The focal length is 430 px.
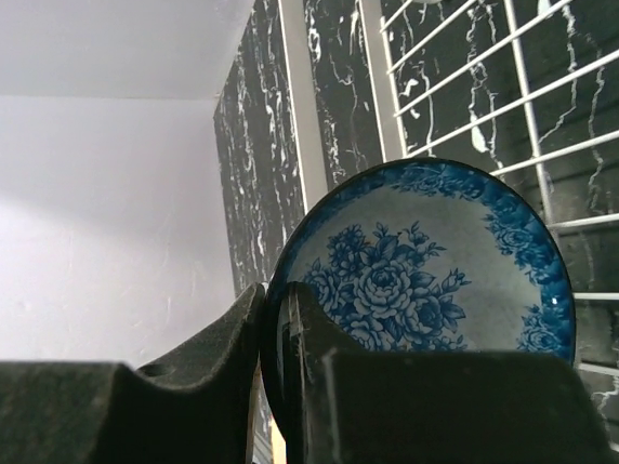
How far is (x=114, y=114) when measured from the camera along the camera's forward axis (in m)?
0.91

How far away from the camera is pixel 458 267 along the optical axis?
0.17 m

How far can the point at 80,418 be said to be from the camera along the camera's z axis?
30mm

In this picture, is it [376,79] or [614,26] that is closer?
[614,26]

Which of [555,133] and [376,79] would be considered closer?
[555,133]

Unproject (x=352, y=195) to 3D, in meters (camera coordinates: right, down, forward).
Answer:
(0.015, -0.013, 0.152)

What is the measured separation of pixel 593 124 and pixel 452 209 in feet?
0.28

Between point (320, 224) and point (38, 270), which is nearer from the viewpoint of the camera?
point (320, 224)

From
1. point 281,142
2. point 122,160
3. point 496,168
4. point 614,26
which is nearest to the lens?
point 614,26

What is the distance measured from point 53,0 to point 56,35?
86 mm

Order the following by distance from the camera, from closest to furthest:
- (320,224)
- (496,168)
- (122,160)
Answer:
1. (320,224)
2. (496,168)
3. (122,160)

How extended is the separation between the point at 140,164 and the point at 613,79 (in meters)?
0.90

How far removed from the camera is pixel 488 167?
248 mm

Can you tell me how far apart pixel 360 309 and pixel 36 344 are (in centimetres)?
87.7

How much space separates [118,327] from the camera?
0.87 meters

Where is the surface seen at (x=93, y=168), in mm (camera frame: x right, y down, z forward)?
(-455, -134, 885)

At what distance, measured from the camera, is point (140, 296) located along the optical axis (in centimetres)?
89.2

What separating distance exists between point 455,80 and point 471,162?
0.05m

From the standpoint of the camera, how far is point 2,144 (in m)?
0.82

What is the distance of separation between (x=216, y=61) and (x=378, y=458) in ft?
2.90

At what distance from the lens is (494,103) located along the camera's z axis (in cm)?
24.1

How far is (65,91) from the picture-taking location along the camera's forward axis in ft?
2.81

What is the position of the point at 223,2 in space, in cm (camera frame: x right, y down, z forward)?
(-13.5, -35.8, 66.4)
